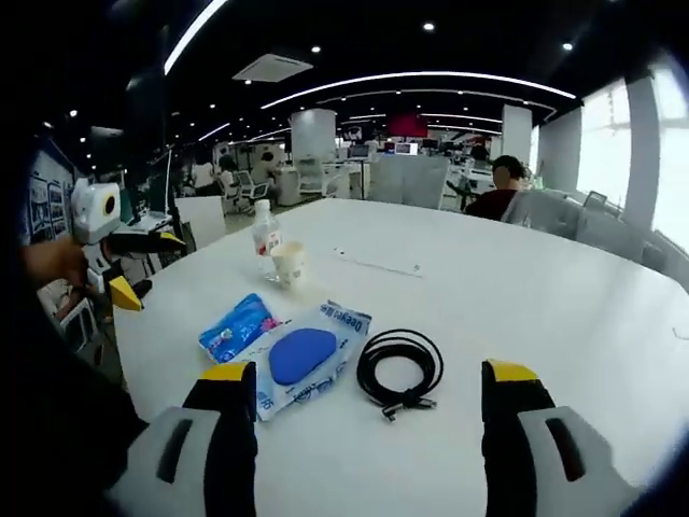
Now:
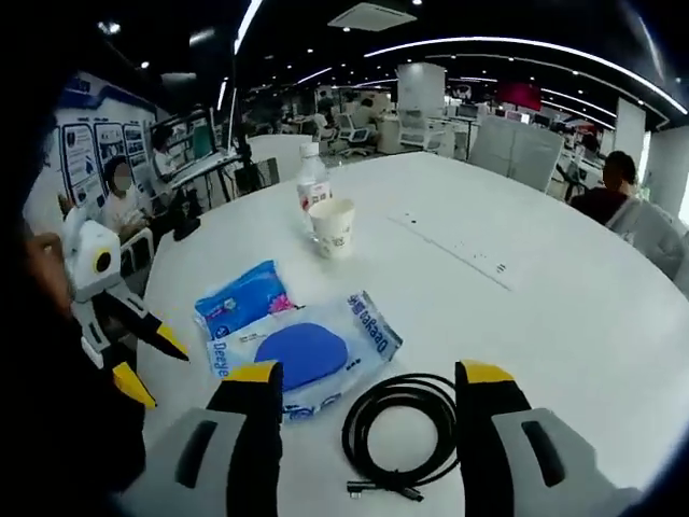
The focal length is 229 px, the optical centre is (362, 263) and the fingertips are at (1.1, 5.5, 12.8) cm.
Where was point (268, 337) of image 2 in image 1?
[273, 347]
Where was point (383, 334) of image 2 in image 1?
[356, 318]
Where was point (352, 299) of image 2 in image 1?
[323, 308]
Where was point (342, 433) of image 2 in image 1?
[359, 383]
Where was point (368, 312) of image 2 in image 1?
[339, 311]
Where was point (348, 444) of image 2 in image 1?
[365, 388]
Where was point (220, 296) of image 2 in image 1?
[219, 328]
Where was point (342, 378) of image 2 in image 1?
[340, 354]
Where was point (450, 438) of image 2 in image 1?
[429, 362]
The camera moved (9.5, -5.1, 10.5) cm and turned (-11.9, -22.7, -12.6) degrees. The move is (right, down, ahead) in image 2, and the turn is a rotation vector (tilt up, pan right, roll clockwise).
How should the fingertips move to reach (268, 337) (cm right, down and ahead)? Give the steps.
Match in image 1: (273, 347)
Lens distortion: small
With the camera's turn undone = (273, 347) rotated by (11.9, 22.7, 12.6) degrees = (360, 283)
Shift in x = 360 − 268 = 92 px
Pixels from centre = 360 − 362 = -2 px
Depth = (focal length × move right − pixels from centre × move ahead) / shift = (229 × 9.5 − (-2) × 10.5) / 92 = (2175.5 − (-21)) / 92 = 2196.5 / 92 = 23.9 cm
Right of the camera ≈ -10.8 cm
Down from the camera ≈ 8.6 cm
From the fingertips = (right, down, depth) − fingertips = (-10.8, 8.6, 23.9) − (1.1, 5.5, 12.8) = (-11.9, 3.1, 11.1) cm
Would closing now pinch that exact spot? no
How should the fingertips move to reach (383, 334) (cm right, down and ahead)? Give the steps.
Match in image 1: (356, 318)
Lens distortion: small
With the camera's turn undone = (356, 318) rotated by (11.9, 22.7, 12.6) degrees = (442, 279)
Shift in x = 442 − 383 = 59 px
Pixels from centre = 442 − 362 = 80 px
Depth = (focal length × move right − pixels from centre × move ahead) / shift = (229 × 9.5 − 80 × 10.5) / 59 = (2175.5 − 840) / 59 = 1335.5 / 59 = 22.6 cm
Right of the camera ≈ 2.2 cm
Down from the camera ≈ 7.3 cm
From the fingertips = (right, down, depth) − fingertips = (2.2, 7.3, 22.6) − (1.1, 5.5, 12.8) = (1.1, 1.8, 9.8) cm
Would closing now pinch that exact spot? no
